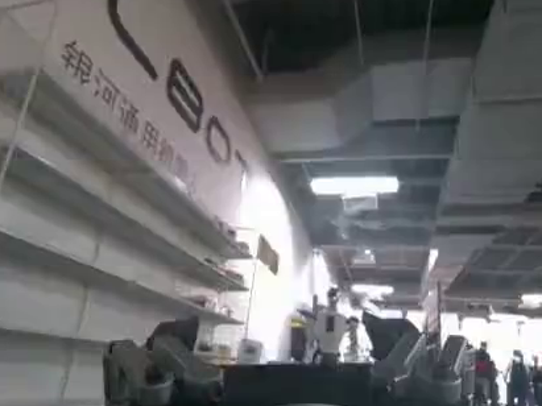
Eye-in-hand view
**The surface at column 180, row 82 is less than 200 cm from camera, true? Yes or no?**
no

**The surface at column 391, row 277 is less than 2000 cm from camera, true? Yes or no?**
yes

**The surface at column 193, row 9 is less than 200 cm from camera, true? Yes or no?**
no

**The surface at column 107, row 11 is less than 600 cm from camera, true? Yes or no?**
yes

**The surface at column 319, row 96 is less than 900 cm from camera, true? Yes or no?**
yes

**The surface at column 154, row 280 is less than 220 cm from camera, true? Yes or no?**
no

